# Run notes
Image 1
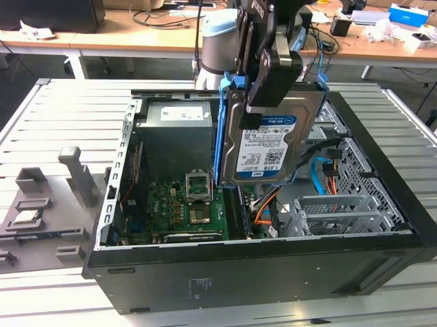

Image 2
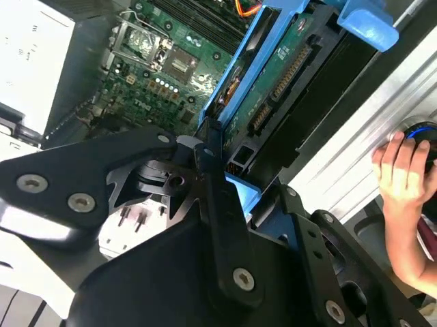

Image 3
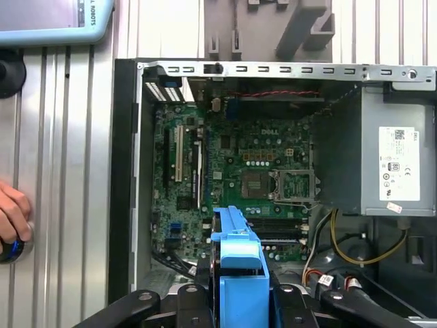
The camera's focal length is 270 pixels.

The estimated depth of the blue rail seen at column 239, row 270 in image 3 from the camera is 4.9 inches.
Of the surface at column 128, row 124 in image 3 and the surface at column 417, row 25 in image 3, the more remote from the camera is the surface at column 417, row 25 in image 3.
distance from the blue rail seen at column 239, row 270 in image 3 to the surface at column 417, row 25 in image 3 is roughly 21.3 inches
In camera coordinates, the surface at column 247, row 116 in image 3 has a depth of 14.5 inches.
